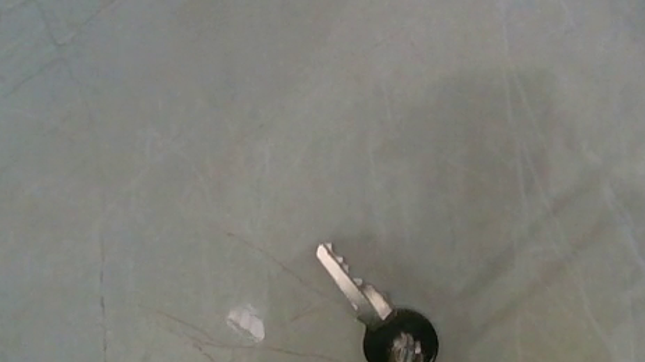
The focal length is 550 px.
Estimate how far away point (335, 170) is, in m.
0.100
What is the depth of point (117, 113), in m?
0.105
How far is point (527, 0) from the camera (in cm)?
9.0
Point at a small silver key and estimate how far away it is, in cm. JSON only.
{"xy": [371, 307], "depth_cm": 10.3}
